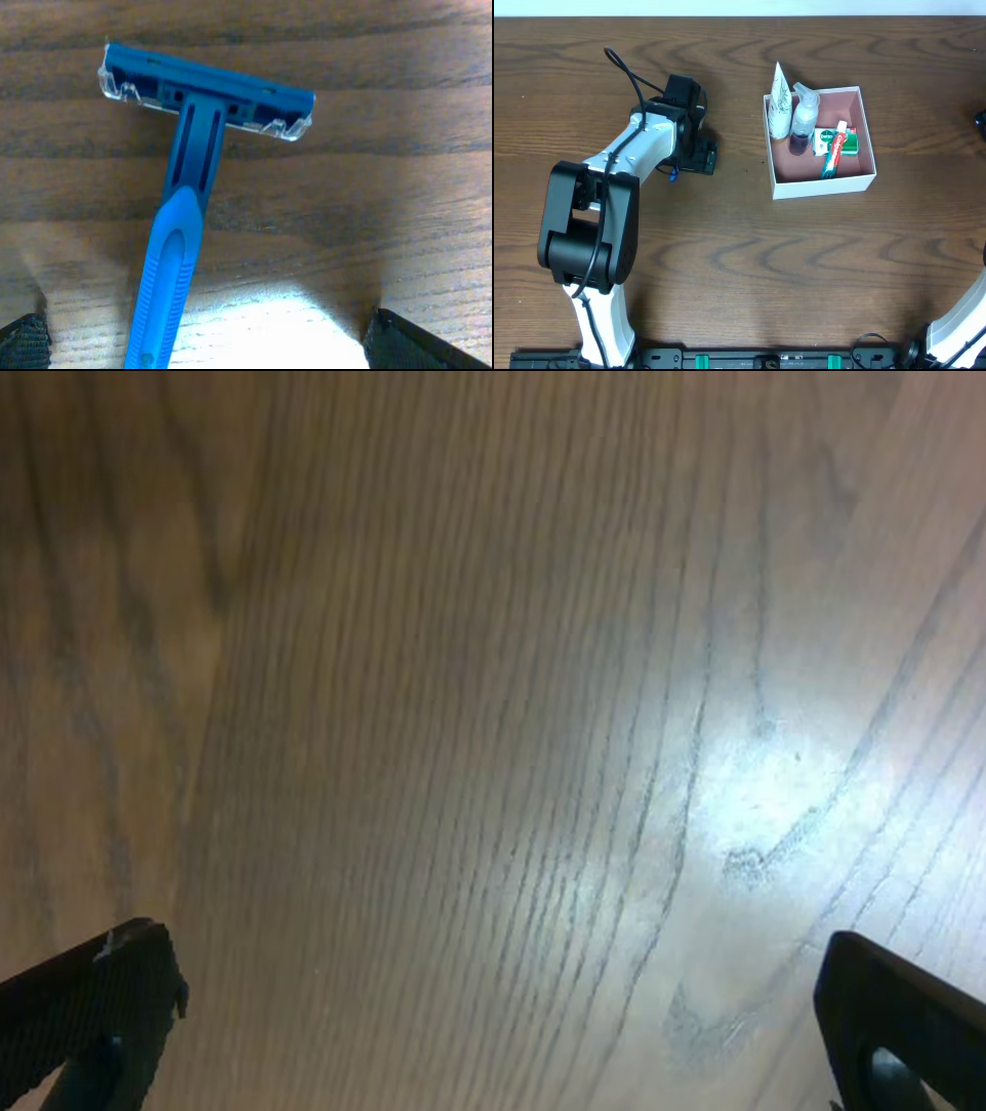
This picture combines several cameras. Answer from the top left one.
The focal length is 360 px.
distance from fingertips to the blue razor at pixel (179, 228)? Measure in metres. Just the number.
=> 0.040
